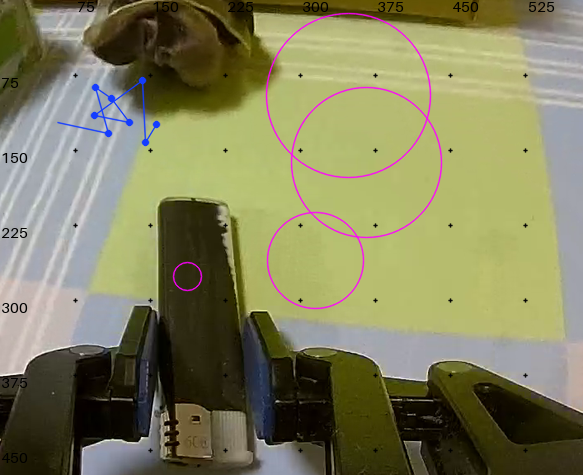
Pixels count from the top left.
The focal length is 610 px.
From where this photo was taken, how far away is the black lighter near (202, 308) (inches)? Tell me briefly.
About 5.9in from the camera.

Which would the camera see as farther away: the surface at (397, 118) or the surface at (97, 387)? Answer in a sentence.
It's the surface at (397, 118).

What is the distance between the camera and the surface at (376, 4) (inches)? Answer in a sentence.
The camera is 9.5in from the surface at (376, 4).

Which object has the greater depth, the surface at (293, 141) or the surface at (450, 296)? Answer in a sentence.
I think the surface at (293, 141).

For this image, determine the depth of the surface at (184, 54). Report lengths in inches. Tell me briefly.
7.9in or so.

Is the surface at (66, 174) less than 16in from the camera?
Yes.

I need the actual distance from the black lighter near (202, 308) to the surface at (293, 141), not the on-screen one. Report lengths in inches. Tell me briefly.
About 3.4in, straight-line.

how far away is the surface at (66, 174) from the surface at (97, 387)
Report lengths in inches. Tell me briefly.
Approximately 5.3in.

